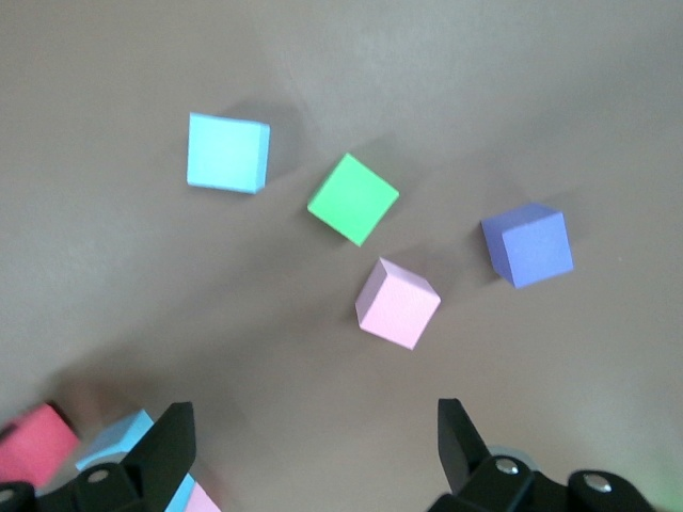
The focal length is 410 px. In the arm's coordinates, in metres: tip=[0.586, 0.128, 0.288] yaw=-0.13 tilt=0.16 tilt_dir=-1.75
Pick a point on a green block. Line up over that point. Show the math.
Green block: at (354, 197)
Spot straight below the gripper: (333, 239)
Error right in the picture ≈ 0.022 m
Error up in the picture ≈ 0.052 m
Picture right, in the arm's axes = (cos(yaw), sin(yaw)) = (cos(-0.13), sin(-0.13)) = (0.992, -0.130)
Picture up, in the arm's axes = (-sin(yaw), cos(yaw)) = (0.130, 0.992)
Move = error right × picture right + error up × picture up = 0.022 × (0.992, -0.130) + 0.052 × (0.130, 0.992) = (0.029, 0.049) m
Goal = tip + move = (0.586, 0.128) + (0.029, 0.049) = (0.615, 0.177) m
Distance to move = √(0.029² + 0.049²) = 0.057 m
Lined up already (within 0.02 m)? 0.057 ≥ 0.02, so no
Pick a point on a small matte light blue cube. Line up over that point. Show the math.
Small matte light blue cube: at (527, 240)
Spot straight below the gripper: (333, 239)
Error right in the picture ≈ 0.186 m
Error up in the picture ≈ 0.010 m
Picture right, in the arm's axes = (cos(yaw), sin(yaw)) = (cos(-0.13), sin(-0.13)) = (0.992, -0.130)
Picture up, in the arm's axes = (-sin(yaw), cos(yaw)) = (0.130, 0.992)
Move = error right × picture right + error up × picture up = 0.186 × (0.992, -0.130) + 0.010 × (0.130, 0.992) = (0.186, -0.014) m
Goal = tip + move = (0.586, 0.128) + (0.186, -0.014) = (0.772, 0.114) m
Distance to move = √(0.186² + (-0.014)²) = 0.187 m
Lined up already (within 0.02 m)? 0.187 ≥ 0.02, so no
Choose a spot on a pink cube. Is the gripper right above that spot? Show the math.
Pink cube: at (397, 303)
Spot straight below the gripper: (333, 239)
Error right in the picture ≈ 0.064 m
Error up in the picture ≈ -0.049 m
Picture right, in the arm's axes = (cos(yaw), sin(yaw)) = (cos(-0.13), sin(-0.13)) = (0.992, -0.130)
Picture up, in the arm's axes = (-sin(yaw), cos(yaw)) = (0.130, 0.992)
Move = error right × picture right + error up × picture up = 0.064 × (0.992, -0.130) + (-0.049) × (0.130, 0.992) = (0.057, -0.057) m
Goal = tip + move = (0.586, 0.128) + (0.057, -0.057) = (0.643, 0.071) m
Distance to move = √(0.057² + (-0.057)²) = 0.081 m
Lined up (within 0.02 m)? 0.081 ≥ 0.02, so no
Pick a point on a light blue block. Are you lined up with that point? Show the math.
Light blue block: at (117, 440)
Spot straight below the gripper: (333, 239)
Error right in the picture ≈ -0.238 m
Error up in the picture ≈ -0.210 m
Picture right, in the arm's axes = (cos(yaw), sin(yaw)) = (cos(-0.13), sin(-0.13)) = (0.992, -0.130)
Picture up, in the arm's axes = (-sin(yaw), cos(yaw)) = (0.130, 0.992)
Move = error right × picture right + error up × picture up = -0.238 × (0.992, -0.130) + (-0.210) × (0.130, 0.992) = (-0.263, -0.177) m
Goal = tip + move = (0.586, 0.128) + (-0.263, -0.177) = (0.323, -0.049) m
Distance to move = √((-0.263)² + (-0.177)²) = 0.317 m
Lined up (within 0.02 m)? 0.317 ≥ 0.02, so no
